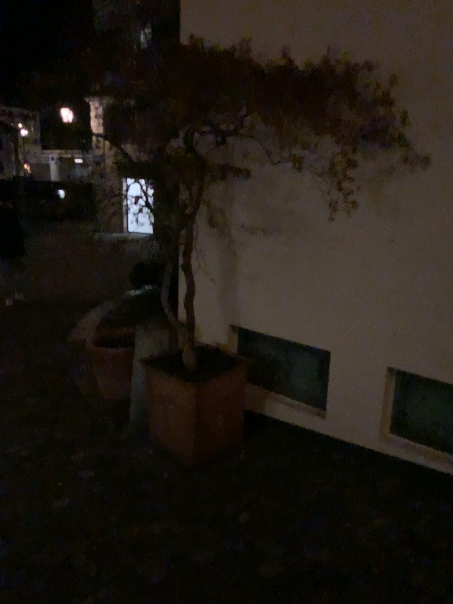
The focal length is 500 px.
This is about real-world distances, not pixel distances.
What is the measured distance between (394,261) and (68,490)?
208 centimetres

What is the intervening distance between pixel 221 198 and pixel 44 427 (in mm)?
1958

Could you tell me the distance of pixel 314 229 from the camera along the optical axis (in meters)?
2.83

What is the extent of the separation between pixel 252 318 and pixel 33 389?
2.10 m

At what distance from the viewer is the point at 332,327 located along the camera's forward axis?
2.83 metres

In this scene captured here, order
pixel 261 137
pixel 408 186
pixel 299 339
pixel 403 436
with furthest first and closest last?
pixel 299 339 > pixel 403 436 > pixel 408 186 > pixel 261 137

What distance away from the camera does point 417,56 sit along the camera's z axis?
2.31 metres

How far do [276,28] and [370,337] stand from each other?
5.83ft

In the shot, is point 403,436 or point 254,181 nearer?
point 403,436

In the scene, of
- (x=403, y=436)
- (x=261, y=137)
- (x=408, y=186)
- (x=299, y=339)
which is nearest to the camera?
(x=261, y=137)

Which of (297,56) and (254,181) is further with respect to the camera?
(254,181)

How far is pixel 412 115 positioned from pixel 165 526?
2248 mm

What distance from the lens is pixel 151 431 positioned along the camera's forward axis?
10.2 ft

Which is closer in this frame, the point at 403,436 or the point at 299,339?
the point at 403,436

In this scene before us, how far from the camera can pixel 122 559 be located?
2.08 metres

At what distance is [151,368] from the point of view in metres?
2.89

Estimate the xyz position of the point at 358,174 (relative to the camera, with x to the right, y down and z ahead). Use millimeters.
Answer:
(691, -627, 2578)

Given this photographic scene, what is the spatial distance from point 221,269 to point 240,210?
40 centimetres

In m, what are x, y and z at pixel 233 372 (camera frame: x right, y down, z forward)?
(0.05, 0.45, 2.90)

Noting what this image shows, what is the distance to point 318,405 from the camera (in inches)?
119

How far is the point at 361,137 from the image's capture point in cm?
249

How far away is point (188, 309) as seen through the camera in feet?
10.8

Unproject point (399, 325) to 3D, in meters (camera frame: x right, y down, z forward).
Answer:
(0.90, 0.16, 2.57)
